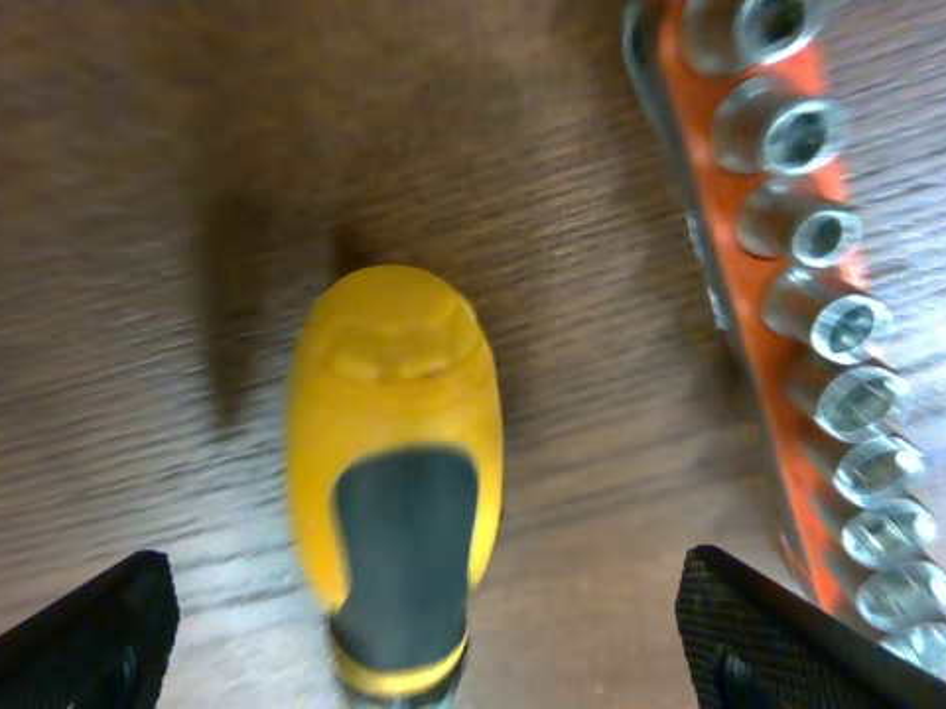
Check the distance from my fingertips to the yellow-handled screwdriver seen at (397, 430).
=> About 1.3 in.
